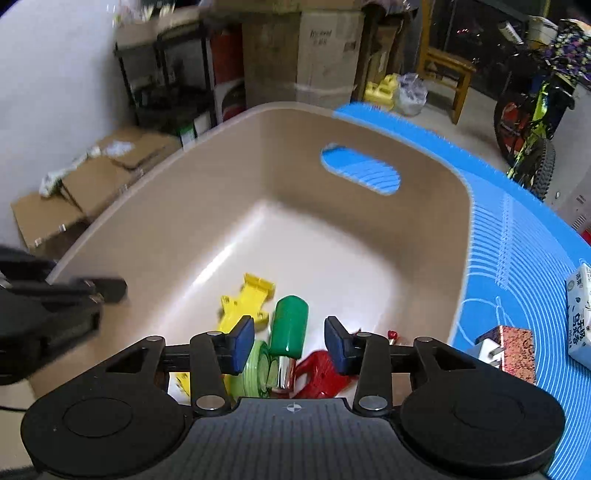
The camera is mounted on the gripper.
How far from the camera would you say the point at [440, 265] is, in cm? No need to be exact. about 19 cm
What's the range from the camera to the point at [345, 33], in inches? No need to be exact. about 28 in
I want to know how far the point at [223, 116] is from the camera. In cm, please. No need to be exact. about 95 cm
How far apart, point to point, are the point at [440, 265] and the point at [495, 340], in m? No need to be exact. about 0.11 m
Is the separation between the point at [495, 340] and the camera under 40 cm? yes
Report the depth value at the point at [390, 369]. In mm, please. about 73 mm
